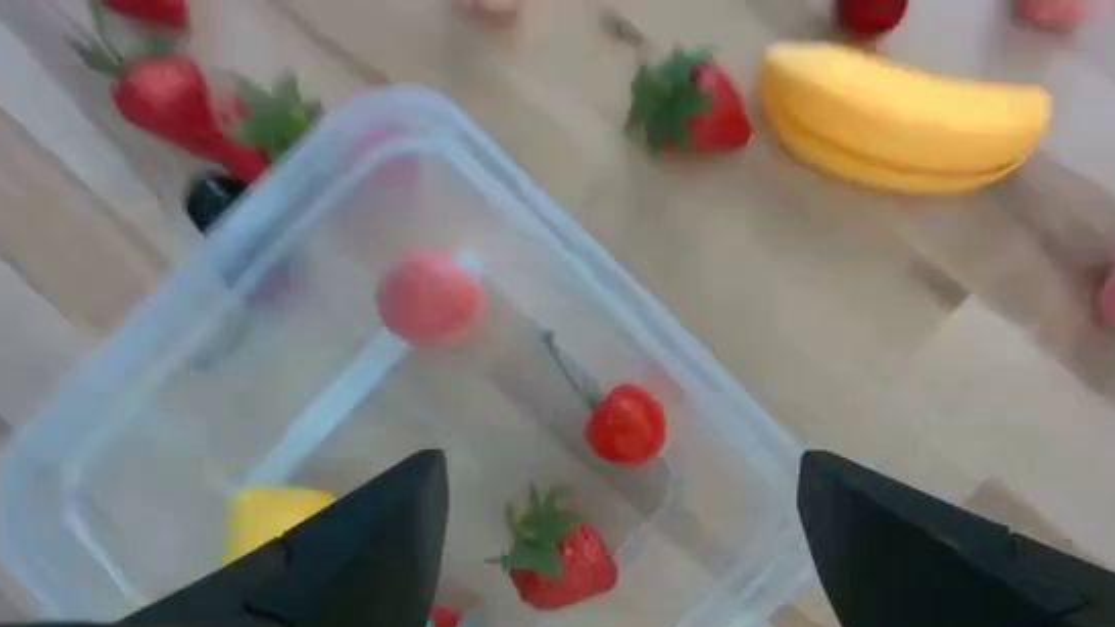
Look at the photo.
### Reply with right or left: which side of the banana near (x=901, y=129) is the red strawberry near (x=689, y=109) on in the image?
left

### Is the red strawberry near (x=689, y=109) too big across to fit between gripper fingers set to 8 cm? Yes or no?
no

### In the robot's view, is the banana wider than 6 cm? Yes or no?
no

